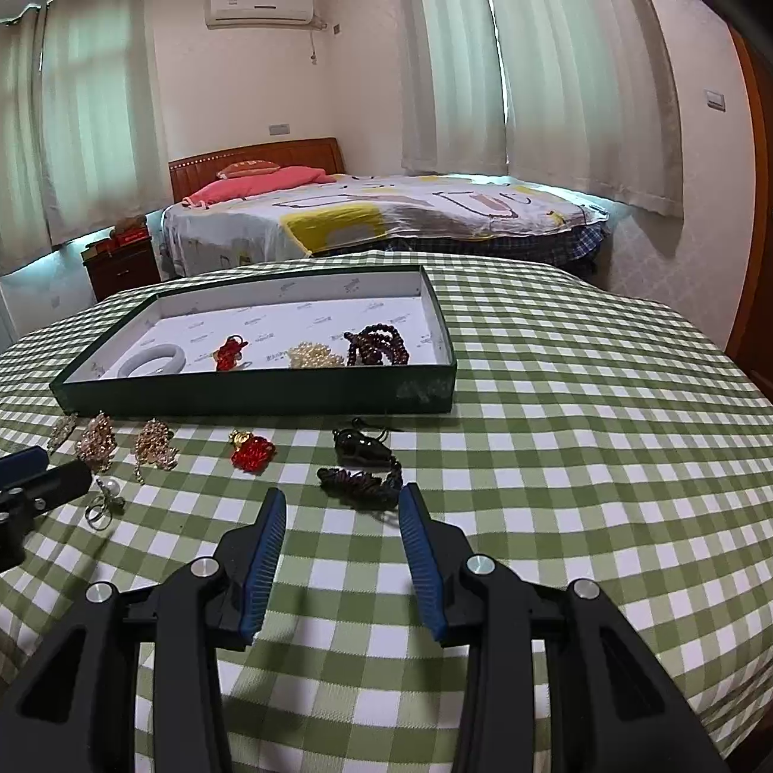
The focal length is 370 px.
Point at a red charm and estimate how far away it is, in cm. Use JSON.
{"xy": [254, 452], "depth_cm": 20.0}
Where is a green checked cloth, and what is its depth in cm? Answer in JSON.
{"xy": [600, 444], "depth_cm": 18.1}
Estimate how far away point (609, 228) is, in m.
1.117
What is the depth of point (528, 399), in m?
0.223
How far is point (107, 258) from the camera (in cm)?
174.1
